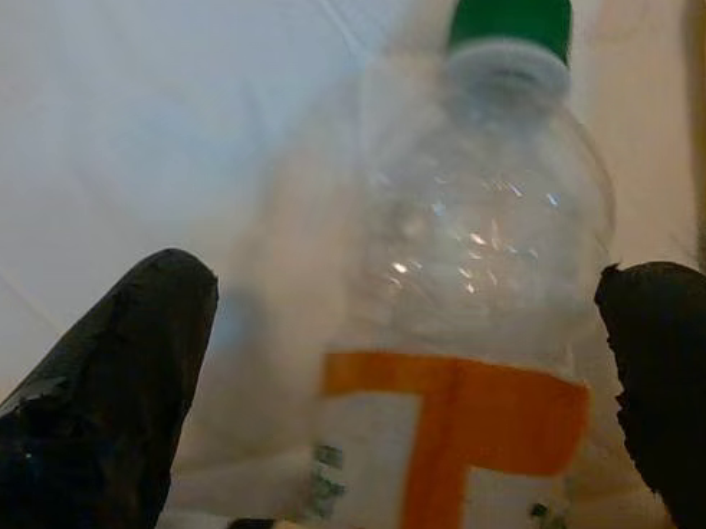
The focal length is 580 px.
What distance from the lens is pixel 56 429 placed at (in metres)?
0.060

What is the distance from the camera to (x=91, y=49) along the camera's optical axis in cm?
12.4

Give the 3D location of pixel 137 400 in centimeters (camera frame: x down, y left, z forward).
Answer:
(1.6, 2.5, 6.8)

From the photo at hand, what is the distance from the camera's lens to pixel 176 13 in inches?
4.97

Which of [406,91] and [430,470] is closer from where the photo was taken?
[430,470]

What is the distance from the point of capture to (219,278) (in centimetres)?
12.2

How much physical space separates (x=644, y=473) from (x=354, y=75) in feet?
0.309

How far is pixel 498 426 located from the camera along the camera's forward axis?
93 mm

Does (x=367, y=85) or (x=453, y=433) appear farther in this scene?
(x=367, y=85)

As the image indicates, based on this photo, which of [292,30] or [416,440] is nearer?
[416,440]

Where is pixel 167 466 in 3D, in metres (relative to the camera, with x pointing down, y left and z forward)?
(0.026, 0.024, 0.076)

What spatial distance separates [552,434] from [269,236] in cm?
6.6

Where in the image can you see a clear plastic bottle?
(480, 268)

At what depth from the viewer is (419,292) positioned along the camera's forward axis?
0.350 feet

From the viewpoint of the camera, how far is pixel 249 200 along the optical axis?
0.124 meters

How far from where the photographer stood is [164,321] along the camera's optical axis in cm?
7.9

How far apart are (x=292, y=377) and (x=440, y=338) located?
0.110ft
